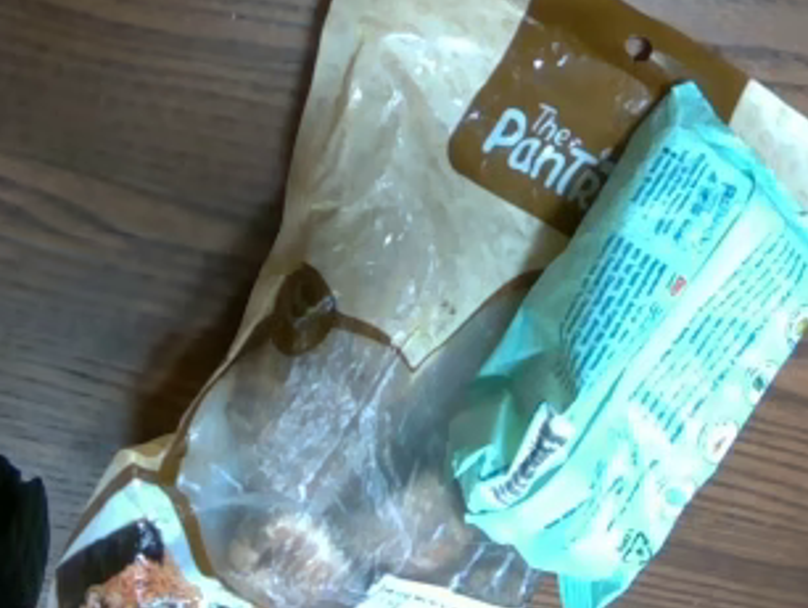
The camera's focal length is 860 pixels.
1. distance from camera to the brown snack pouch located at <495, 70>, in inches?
8.4 in.
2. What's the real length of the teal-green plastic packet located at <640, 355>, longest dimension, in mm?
118 mm end to end.
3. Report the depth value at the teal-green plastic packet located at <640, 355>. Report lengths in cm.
I'd estimate 21.4 cm.
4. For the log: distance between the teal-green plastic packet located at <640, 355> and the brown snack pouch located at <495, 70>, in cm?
Approximately 8.0 cm.
